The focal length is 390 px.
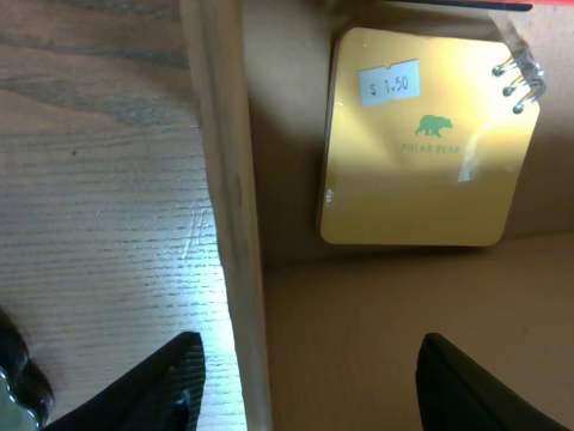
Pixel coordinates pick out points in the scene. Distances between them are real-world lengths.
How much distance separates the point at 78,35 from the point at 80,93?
0.02 meters

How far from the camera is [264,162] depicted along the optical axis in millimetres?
153

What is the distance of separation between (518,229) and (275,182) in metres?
0.12

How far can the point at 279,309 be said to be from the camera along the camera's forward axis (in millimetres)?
145

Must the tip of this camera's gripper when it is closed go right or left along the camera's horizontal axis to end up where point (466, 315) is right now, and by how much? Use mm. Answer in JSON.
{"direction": "right", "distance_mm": 61}

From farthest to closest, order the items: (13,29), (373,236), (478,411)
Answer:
(373,236) > (13,29) > (478,411)

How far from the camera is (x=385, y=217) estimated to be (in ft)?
0.53

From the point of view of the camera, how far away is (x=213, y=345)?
0.18 meters

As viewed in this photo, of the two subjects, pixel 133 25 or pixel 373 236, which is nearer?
pixel 133 25

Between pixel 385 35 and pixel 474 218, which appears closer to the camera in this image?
pixel 385 35

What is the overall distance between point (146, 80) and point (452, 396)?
0.13m

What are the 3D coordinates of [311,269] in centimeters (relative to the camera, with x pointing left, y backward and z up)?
(-1.1, -16.6, -2.3)

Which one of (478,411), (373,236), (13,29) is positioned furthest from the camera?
(373,236)

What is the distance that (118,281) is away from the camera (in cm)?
16.7

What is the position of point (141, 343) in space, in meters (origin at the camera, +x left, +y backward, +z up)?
(0.066, -0.181, -0.058)

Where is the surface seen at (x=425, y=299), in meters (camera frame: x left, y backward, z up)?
(-0.053, -0.145, -0.032)

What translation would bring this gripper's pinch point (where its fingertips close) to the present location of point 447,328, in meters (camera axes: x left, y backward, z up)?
(-0.052, -0.036, -0.005)

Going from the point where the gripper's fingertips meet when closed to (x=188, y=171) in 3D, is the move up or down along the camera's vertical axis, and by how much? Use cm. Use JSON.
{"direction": "up", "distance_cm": 5.1}

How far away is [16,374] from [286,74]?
0.537 feet

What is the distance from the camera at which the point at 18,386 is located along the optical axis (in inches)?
6.58

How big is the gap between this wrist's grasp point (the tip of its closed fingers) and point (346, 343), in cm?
3.8

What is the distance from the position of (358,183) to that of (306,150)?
0.079ft

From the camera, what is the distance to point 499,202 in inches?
6.34

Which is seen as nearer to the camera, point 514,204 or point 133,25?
point 133,25

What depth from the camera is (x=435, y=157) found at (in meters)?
0.15

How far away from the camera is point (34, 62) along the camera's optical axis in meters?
0.13

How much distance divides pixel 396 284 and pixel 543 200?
84 millimetres
